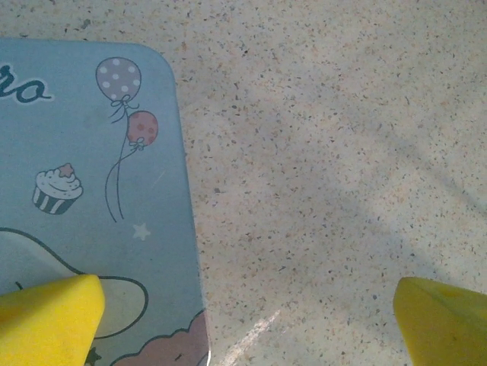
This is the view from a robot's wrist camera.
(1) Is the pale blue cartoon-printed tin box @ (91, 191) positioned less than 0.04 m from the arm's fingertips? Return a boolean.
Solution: False
